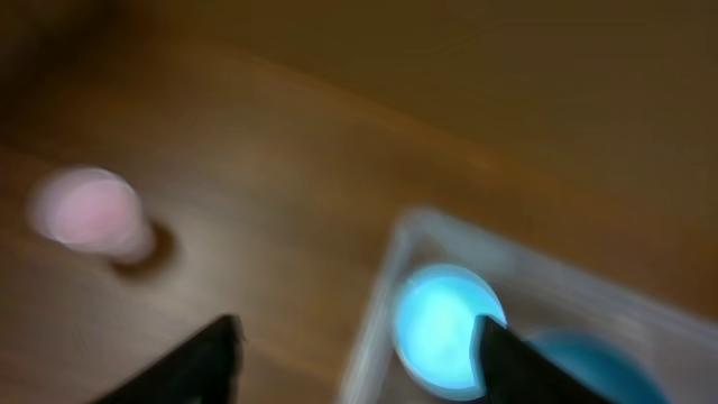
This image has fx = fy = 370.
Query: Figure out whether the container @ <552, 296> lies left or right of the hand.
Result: right
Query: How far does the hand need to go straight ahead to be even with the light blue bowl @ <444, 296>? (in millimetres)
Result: 252
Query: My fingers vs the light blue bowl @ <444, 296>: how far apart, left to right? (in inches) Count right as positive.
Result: 3.7
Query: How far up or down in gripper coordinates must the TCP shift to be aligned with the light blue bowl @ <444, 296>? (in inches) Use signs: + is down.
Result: 8.0
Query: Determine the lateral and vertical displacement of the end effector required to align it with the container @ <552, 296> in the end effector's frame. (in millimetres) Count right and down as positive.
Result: (240, 233)
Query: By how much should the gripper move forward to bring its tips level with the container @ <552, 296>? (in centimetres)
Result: 28.6
